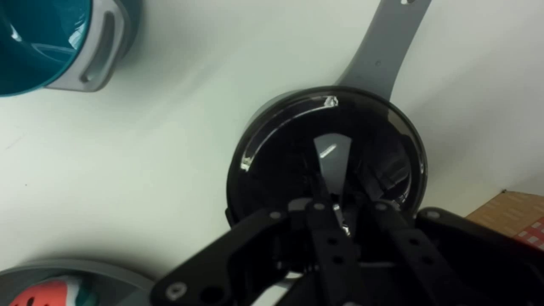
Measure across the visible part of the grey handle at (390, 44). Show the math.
Actual size ≈ 2.4 cm
Edges: (366, 34), (406, 51)
Size in pixels = √((406 - 366)² + (51 - 34)²) = 43 px
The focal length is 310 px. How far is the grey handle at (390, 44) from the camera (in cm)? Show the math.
Depth = focal length × actual size / size in pixels = 310 × 2.4 / 43 = 17.3 cm
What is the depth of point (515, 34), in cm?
23.8
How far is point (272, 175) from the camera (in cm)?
17.6
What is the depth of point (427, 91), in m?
0.25
